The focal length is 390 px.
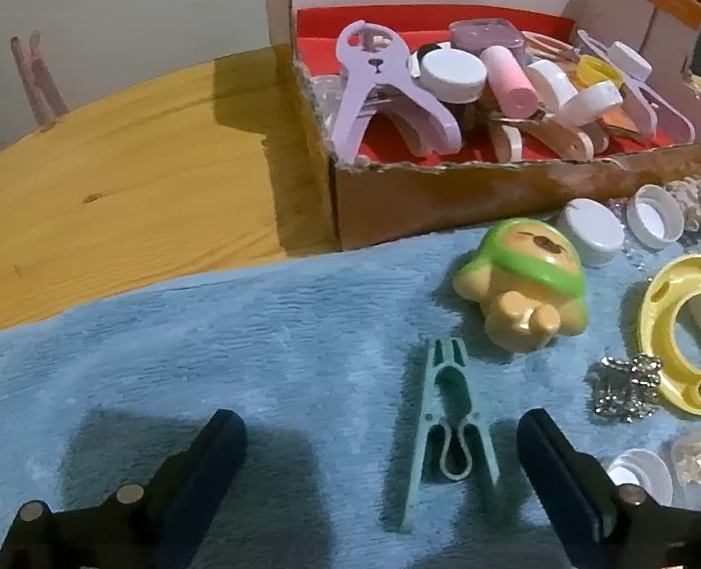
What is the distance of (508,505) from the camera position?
0.335 ft

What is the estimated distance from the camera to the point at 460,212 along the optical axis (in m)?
0.14

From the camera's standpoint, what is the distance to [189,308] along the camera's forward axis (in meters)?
0.14

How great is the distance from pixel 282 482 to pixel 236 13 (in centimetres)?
34.8

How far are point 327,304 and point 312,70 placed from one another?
0.18 meters

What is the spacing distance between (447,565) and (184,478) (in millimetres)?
80

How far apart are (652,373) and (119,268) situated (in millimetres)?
226

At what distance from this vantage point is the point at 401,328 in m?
0.14

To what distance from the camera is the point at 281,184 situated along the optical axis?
0.18 m

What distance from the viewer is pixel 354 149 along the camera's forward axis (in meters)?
0.16

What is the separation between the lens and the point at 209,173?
0.19 meters

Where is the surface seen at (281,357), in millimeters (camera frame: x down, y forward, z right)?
(25, 132, -24)

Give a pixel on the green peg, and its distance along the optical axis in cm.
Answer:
[447,431], 11.2 cm

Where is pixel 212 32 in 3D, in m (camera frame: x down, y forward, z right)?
(-0.224, 0.281, -0.125)

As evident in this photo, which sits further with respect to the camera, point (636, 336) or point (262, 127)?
point (262, 127)

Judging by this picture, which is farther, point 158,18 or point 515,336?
point 158,18

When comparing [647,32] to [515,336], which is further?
[647,32]

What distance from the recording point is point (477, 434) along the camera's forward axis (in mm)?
109
